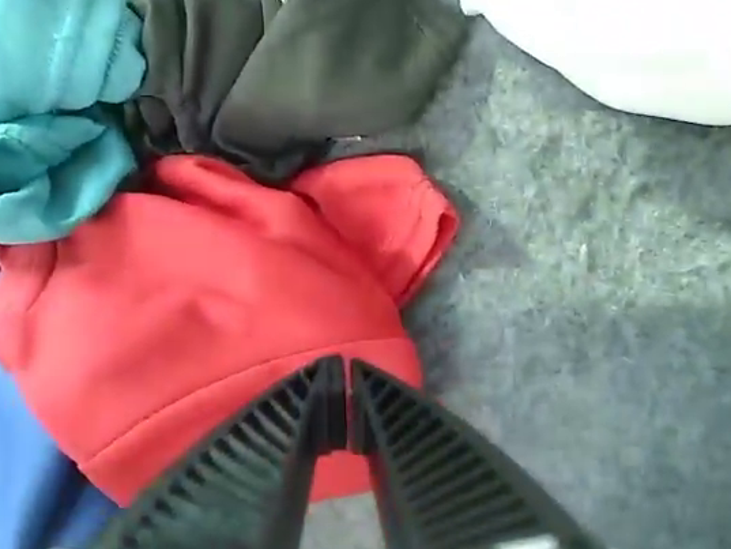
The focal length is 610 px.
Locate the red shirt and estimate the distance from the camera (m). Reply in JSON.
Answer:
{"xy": [204, 326], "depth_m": 0.212}

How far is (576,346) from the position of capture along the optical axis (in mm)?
263

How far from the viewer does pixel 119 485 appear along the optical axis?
194mm

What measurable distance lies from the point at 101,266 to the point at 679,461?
0.241 m

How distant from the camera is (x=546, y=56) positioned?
0.267 m

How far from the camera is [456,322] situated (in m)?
0.276

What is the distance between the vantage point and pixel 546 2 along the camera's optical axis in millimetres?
258

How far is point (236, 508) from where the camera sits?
88 millimetres

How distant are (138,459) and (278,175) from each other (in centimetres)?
13.2

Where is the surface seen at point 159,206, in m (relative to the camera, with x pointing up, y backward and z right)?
(0.026, -0.240, -0.080)

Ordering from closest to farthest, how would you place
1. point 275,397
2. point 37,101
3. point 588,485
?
1. point 275,397
2. point 37,101
3. point 588,485

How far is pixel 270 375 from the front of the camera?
0.691 ft

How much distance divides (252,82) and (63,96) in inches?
2.77

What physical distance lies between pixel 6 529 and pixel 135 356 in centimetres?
6.5

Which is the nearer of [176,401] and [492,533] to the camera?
[492,533]

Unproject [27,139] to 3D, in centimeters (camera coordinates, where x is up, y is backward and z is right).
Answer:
(4.9, -22.8, -12.3)

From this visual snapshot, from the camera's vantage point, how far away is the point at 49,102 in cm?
23.4

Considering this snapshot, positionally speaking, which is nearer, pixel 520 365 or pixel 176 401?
pixel 176 401
